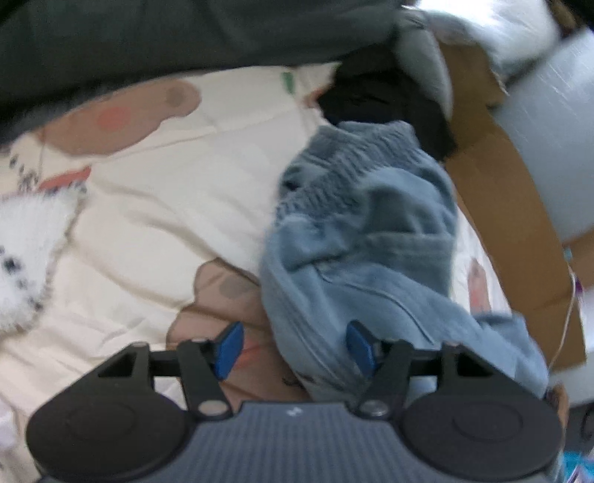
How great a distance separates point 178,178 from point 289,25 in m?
0.297

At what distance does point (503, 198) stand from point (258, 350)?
2.424ft

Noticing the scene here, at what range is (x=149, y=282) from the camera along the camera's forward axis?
0.204 meters

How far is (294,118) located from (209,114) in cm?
12.0

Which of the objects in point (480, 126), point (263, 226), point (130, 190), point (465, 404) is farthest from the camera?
point (480, 126)

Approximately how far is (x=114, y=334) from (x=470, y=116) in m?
0.826

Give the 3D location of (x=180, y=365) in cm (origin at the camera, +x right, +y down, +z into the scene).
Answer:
(-3.8, 3.4, 7.9)

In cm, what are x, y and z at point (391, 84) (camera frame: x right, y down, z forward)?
(16.6, -30.4, 39.3)

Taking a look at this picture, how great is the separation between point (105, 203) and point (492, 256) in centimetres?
84.8

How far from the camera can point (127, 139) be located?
0.220 meters

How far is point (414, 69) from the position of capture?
367 millimetres

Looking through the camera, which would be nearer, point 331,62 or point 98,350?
point 98,350

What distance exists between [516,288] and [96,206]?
882 millimetres

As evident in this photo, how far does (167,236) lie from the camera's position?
0.223m

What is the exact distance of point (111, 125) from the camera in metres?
0.212

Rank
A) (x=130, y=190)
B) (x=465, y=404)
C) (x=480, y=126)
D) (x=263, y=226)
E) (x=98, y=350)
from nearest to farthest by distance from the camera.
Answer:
(x=465, y=404)
(x=98, y=350)
(x=130, y=190)
(x=263, y=226)
(x=480, y=126)

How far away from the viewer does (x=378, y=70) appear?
1.287 ft

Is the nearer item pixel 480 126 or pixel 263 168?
pixel 263 168

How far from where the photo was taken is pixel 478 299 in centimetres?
49.5

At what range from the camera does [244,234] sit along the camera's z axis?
0.856 feet

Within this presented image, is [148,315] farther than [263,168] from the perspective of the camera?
No

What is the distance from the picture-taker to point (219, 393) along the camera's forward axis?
0.065 metres

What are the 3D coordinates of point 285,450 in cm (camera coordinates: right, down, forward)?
(-0.2, 3.8, 4.5)
